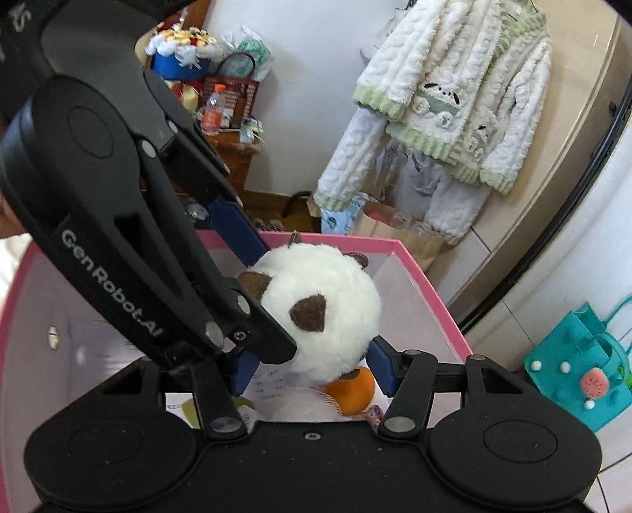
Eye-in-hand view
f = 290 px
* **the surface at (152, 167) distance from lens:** 80 millimeters.
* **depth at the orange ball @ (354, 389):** 221 millimeters.
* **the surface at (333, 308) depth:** 131 millimeters.
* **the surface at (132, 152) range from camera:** 70 millimeters.
